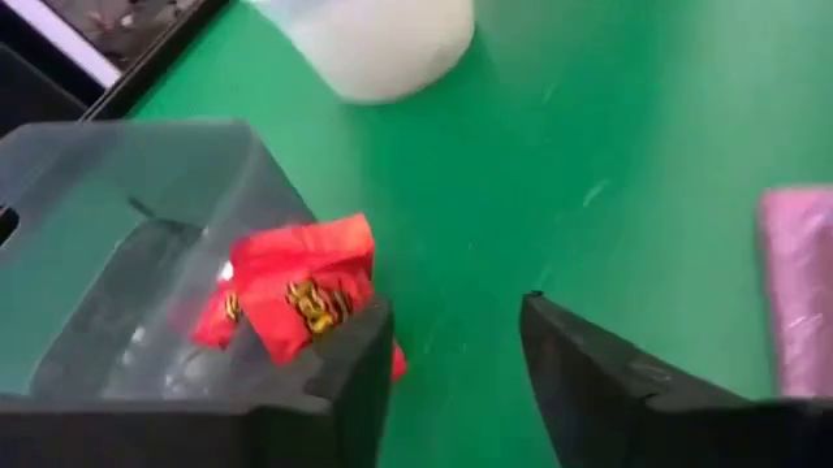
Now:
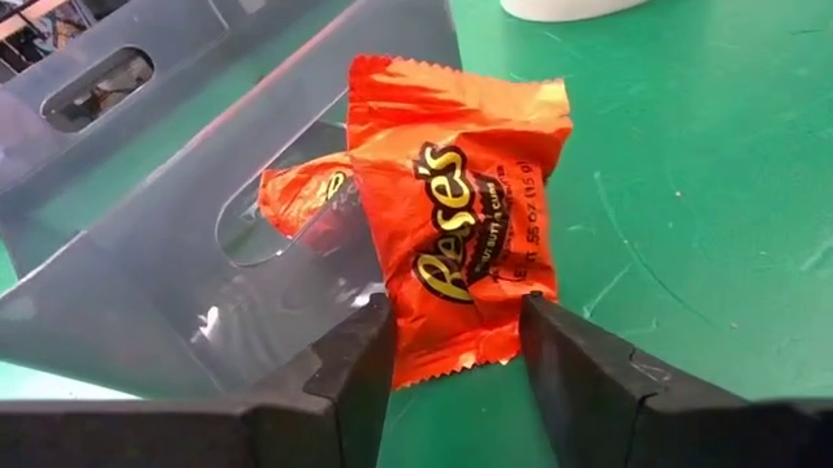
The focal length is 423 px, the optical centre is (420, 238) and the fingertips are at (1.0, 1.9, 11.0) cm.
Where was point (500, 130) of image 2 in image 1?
[333, 260]
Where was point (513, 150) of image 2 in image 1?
[344, 266]
